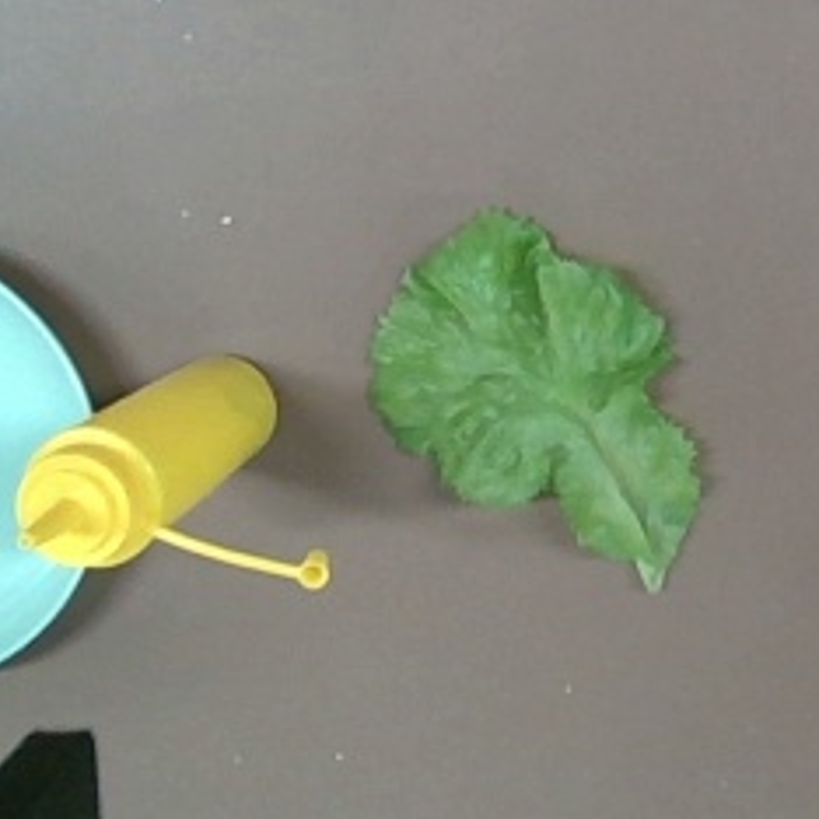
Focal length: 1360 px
Prompt: Which object has less sideways clearance from the picture's right border, the yellow squeeze bottle at (124,474) or the leaf at (523,358)? Return JSON.
Response: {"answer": "the leaf"}

Prompt: Which half of the photo, left or right, would you crop off to keep the yellow squeeze bottle at (124,474)? Return JSON.
Response: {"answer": "right"}

